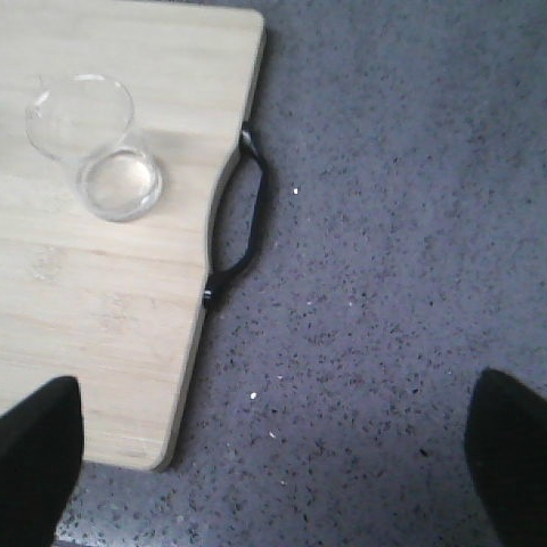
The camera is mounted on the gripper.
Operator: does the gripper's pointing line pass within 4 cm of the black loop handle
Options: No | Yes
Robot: No
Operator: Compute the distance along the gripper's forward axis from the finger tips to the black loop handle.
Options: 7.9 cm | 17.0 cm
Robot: 17.0 cm
